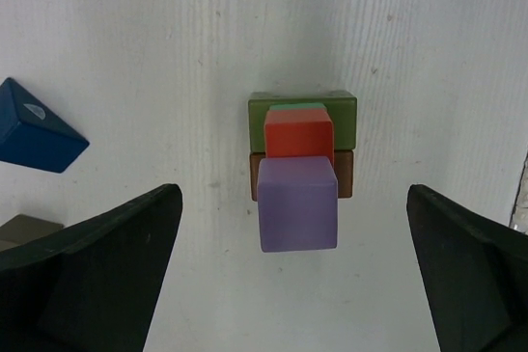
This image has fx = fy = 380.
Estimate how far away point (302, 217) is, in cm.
14.7
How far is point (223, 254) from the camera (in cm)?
26.1
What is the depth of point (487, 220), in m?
0.10
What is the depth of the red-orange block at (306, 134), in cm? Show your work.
True span ≈ 3.0 cm
Edges: (264, 134), (334, 134)
Span in pixels = 334 - 264 = 70 px
Distance from the camera = focal length × true span / span in pixels = 380 × 3.0 / 70 = 16.3 cm
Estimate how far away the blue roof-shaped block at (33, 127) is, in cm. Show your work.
True span ≈ 3.6 cm
Edges: (6, 161), (49, 109)
Span in pixels = √((49 - 6)² + (161 - 109)²) = 67 px
Distance from the camera = focal length × true span / span in pixels = 380 × 3.6 / 67 = 20.4 cm
